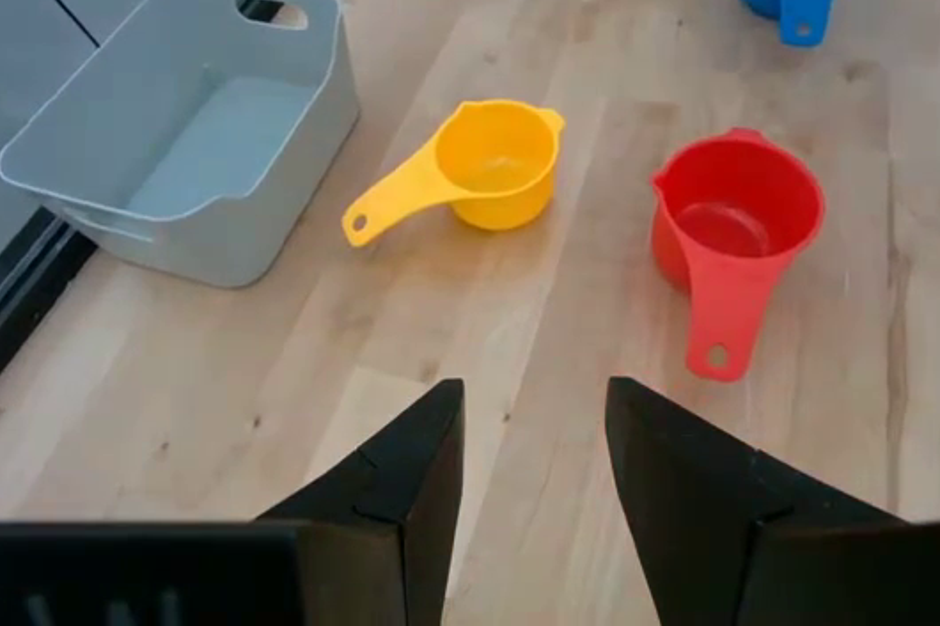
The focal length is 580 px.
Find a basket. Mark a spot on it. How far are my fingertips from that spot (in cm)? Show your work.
Where the fingertips would meet: pixel (540, 413), depth ≈ 11.0 cm
Basket: pixel (75, 174), depth ≈ 35.5 cm
Ahead = object depth − fingertip depth = 35.5 − 11.0 = 24.5 cm
Right of the fingertips ≈ -26.8 cm
Down from the fingertips ≈ -10.6 cm
Total distance = √(ahead² + right² + down²) = √(24.5² + (-26.8)² + (-10.6)²) = 37.8 cm
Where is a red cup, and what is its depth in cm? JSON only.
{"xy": [735, 210], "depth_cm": 34.7}
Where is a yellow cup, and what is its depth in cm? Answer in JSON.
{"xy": [492, 162], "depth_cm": 38.2}
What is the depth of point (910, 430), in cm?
29.0
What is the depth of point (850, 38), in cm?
43.3
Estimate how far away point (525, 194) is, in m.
0.34
